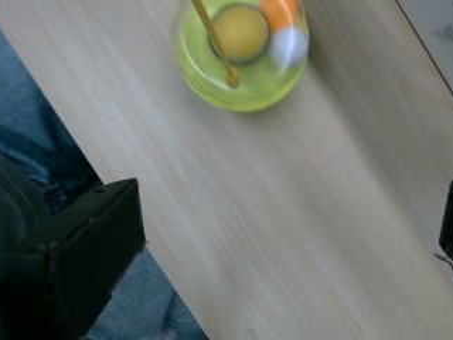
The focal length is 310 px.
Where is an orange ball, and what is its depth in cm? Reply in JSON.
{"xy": [276, 14], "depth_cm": 17.9}
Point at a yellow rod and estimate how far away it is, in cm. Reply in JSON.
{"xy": [232, 80], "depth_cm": 18.2}
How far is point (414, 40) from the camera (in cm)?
23.5
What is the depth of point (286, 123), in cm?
24.2
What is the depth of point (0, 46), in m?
0.264
